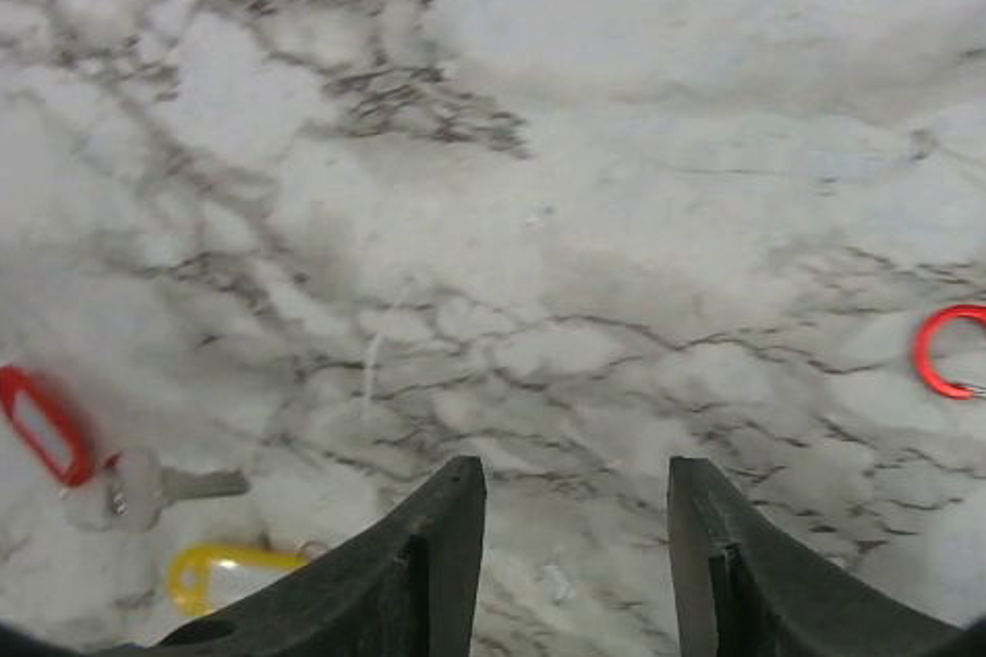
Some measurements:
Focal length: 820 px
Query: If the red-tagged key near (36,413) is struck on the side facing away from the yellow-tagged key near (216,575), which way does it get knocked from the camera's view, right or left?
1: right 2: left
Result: 1
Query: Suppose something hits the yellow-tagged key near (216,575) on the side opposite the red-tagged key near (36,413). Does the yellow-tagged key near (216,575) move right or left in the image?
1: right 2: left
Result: 2
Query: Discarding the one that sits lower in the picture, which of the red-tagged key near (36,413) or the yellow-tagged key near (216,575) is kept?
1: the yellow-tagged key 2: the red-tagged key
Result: 2
